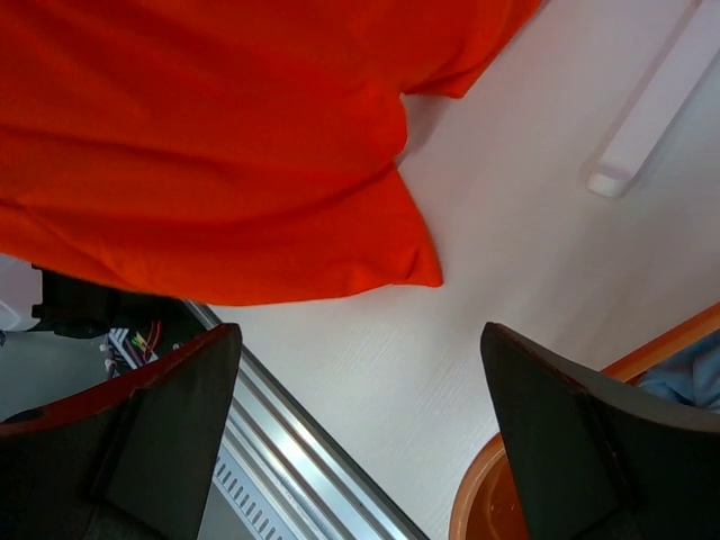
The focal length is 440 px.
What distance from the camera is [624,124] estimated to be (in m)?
0.334

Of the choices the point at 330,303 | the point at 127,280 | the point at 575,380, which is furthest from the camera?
the point at 330,303

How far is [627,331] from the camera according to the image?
1.093 feet

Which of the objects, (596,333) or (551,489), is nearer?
(551,489)

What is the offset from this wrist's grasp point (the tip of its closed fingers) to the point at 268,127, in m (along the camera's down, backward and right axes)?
(-0.121, -0.154, -0.065)

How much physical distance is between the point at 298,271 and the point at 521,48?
284mm

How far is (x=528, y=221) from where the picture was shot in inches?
14.78

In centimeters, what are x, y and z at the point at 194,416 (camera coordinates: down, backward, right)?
(3.6, -11.0, -4.3)

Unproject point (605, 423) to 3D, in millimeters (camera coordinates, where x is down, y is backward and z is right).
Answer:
(25, -75, 41)

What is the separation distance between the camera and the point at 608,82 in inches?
14.20

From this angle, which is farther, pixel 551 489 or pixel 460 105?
pixel 460 105

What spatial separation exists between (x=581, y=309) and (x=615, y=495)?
306 millimetres

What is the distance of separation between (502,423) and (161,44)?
26.1 cm

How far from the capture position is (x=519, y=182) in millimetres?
383

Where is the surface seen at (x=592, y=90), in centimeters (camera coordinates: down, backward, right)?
(-15.5, -36.6, 19.1)

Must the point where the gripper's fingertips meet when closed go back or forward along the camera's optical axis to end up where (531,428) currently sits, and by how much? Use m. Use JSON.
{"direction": "back", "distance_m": 0.041}

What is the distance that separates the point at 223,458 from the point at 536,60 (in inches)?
20.07

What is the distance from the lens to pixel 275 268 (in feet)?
1.135

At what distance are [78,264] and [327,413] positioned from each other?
0.259 meters

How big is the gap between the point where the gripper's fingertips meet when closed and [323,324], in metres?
0.306

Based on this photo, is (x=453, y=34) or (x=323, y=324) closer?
(x=453, y=34)

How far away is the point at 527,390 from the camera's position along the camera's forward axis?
0.110m

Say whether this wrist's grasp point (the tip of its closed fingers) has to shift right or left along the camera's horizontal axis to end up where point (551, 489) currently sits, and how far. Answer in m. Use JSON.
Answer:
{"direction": "right", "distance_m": 0.043}

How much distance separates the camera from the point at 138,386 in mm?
91

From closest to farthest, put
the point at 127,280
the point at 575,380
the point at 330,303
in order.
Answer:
the point at 575,380 → the point at 127,280 → the point at 330,303

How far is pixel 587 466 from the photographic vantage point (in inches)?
3.19

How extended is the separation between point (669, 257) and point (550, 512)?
0.303 meters
